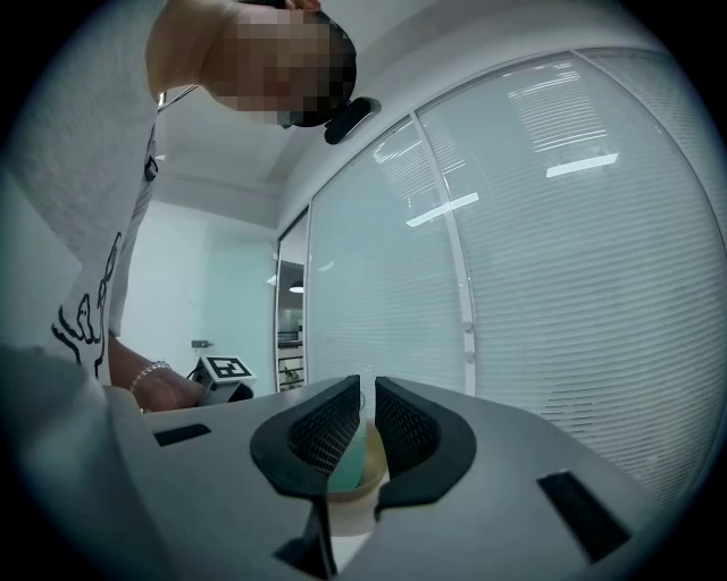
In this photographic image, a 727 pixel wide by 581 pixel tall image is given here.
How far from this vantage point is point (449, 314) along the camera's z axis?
0.551 metres

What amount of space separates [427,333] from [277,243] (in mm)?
2064

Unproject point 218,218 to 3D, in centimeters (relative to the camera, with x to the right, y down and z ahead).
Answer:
(-165.8, -82.9, 152.7)

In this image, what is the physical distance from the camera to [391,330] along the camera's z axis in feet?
2.318

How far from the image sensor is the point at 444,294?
0.571 meters

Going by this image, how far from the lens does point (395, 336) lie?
2.256ft

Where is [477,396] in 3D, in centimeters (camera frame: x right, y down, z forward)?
(35.5, 33.0, 42.0)

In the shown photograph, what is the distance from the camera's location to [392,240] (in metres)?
0.752

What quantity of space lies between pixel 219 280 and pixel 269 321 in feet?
2.306

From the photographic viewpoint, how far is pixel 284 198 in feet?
6.585

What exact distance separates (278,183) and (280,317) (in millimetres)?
1961

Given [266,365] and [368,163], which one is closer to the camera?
[368,163]

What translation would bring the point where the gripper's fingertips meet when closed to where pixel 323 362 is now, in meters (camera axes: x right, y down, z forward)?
(-0.245, 0.403, 0.908)

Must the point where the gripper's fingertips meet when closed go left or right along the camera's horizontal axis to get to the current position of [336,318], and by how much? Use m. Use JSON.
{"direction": "left", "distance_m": 0.143}

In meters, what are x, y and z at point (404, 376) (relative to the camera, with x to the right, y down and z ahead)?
(0.168, 0.346, 0.633)

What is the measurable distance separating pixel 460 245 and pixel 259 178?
2730 millimetres

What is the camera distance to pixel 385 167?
823mm

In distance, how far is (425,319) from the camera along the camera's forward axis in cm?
61.1

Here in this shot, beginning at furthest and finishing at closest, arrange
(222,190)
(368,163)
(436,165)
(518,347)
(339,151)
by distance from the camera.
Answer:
(222,190) → (339,151) → (368,163) → (436,165) → (518,347)

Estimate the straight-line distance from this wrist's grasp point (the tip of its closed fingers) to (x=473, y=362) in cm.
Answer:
50.8

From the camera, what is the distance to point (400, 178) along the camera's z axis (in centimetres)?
74.7

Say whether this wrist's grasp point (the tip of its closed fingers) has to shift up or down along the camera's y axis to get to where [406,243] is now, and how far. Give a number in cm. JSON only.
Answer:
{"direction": "up", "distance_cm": 25.4}

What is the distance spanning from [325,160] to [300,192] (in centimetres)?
45.4

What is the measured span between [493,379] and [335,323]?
31.02 inches

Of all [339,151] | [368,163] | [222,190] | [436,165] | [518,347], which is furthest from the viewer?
[222,190]

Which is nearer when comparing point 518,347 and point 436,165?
point 518,347
